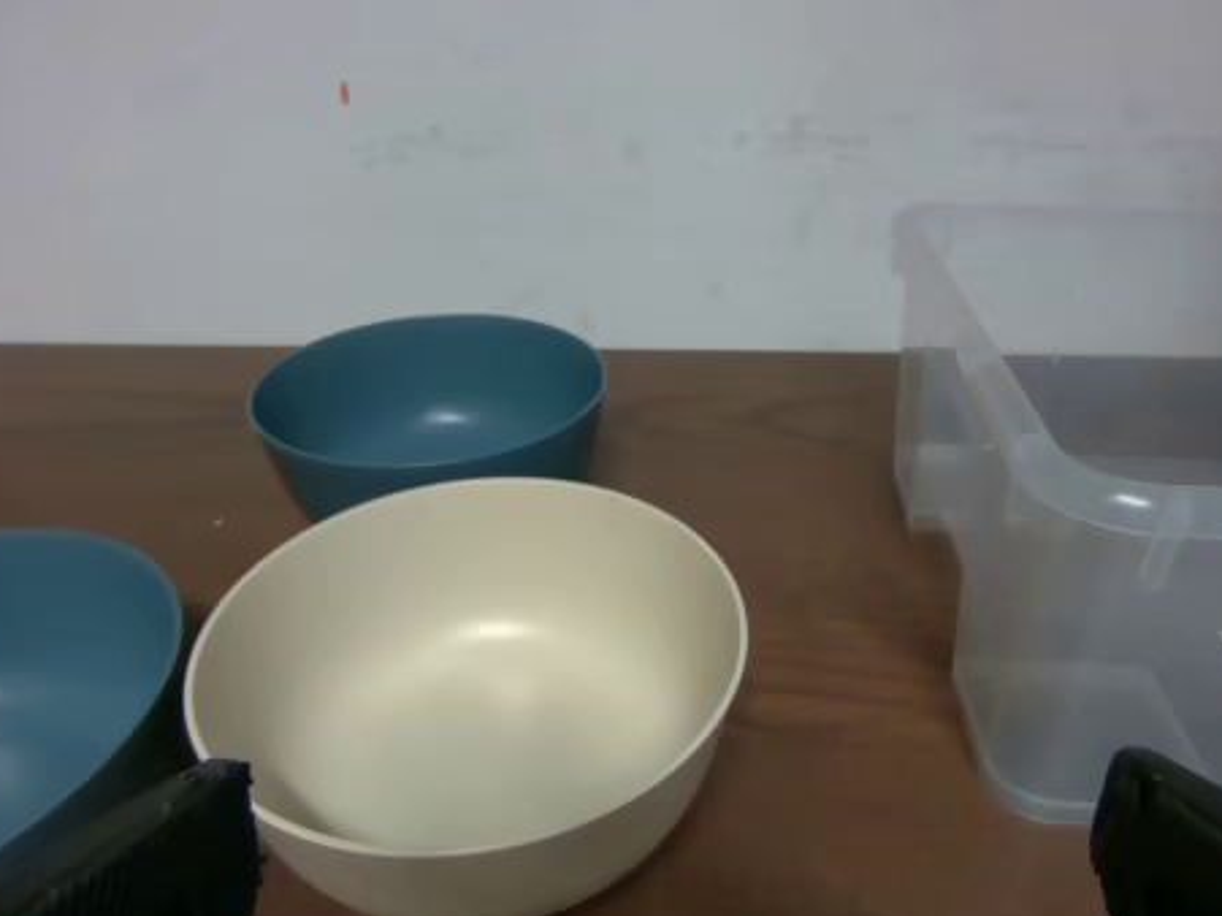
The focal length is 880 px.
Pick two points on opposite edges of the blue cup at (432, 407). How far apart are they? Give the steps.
True size ≈ 16.1 cm
Edges: (262, 434), (604, 381)
Size in the image = √((604 − 262)² + (434 − 381)²) = 346 px
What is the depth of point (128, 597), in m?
0.311
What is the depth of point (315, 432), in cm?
44.7
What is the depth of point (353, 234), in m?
0.581
